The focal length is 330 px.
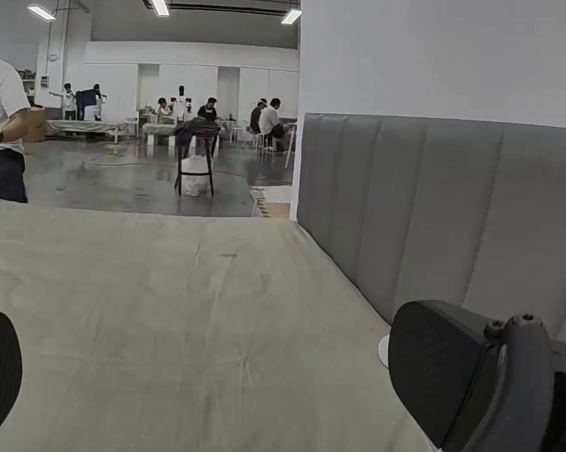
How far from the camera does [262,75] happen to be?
294.87 inches

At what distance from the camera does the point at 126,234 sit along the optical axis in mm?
874

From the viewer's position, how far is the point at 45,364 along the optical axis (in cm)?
36.9

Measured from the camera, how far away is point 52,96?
6392 mm

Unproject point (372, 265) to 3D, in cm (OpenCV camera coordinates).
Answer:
(18.6, 8.6, 68.0)

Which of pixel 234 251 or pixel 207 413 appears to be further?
pixel 234 251

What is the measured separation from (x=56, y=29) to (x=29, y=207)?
8505 mm

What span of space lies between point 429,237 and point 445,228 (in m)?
0.039

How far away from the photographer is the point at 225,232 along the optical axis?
100.4cm

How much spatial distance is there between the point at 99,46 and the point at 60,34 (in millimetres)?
1319

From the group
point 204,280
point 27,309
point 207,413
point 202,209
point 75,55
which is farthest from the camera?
point 75,55

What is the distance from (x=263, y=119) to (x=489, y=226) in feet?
22.690

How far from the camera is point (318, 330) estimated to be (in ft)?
1.948

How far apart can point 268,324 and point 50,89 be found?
29.228 ft

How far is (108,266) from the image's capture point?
680mm

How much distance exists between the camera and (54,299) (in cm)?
51.3

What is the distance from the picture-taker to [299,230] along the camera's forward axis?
3.589 feet

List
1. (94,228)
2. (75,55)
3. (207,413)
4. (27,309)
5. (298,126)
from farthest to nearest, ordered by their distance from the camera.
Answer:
(75,55), (298,126), (94,228), (27,309), (207,413)

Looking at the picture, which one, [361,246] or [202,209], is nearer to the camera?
[361,246]

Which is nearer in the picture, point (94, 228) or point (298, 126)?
point (94, 228)

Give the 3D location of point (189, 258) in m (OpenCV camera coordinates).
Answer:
(-0.228, 0.086, 0.800)

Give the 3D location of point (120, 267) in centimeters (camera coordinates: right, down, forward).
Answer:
(-36.2, 10.9, 69.0)

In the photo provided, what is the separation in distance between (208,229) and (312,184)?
13.83 inches
